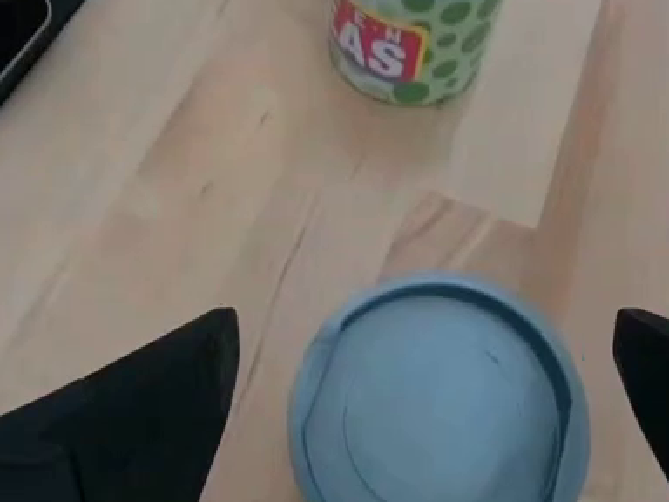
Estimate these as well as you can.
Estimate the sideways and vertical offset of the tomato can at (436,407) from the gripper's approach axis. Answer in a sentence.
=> Move the gripper 0.1 inches to the right and 1.1 inches down.
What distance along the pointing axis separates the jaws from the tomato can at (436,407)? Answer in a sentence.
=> The fingertips would draw even with the tomato can at (436,407) after a forward move of 0.5 inches.
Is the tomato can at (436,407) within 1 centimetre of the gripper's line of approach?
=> No
